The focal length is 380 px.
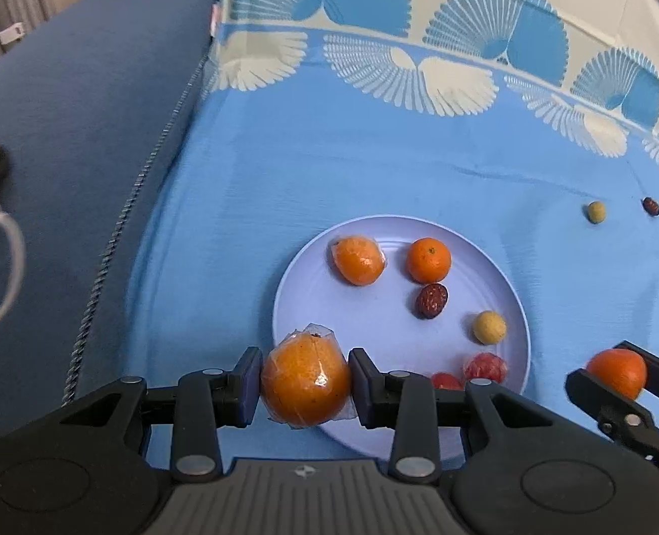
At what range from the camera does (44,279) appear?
0.167 meters

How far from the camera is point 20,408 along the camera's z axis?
135 millimetres

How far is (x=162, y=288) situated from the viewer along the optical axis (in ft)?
0.880

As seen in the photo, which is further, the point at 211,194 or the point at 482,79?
the point at 482,79

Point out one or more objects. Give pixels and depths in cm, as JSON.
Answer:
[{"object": "small yellow fruit", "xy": [490, 327], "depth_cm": 26.7}, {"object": "pale lilac plate", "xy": [319, 297], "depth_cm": 28.3}, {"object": "tangerine", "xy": [428, 259], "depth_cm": 28.8}, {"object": "dark red date", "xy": [431, 301], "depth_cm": 27.5}]

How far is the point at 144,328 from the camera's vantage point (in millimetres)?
245

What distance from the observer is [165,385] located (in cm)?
23.1

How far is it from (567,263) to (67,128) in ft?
1.499

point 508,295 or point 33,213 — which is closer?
point 33,213

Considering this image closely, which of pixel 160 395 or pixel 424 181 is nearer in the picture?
pixel 160 395

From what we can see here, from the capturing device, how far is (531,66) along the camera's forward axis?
50.4 cm

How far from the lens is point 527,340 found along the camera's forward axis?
26.2 centimetres

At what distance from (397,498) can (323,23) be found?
571 mm

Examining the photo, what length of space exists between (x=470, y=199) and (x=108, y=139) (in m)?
0.343

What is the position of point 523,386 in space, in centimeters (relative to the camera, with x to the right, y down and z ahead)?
(14.4, 8.8, 24.1)

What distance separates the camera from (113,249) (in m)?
0.248

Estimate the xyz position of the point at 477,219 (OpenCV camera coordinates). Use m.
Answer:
(0.151, -0.049, 0.357)

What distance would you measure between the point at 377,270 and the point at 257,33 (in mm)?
408
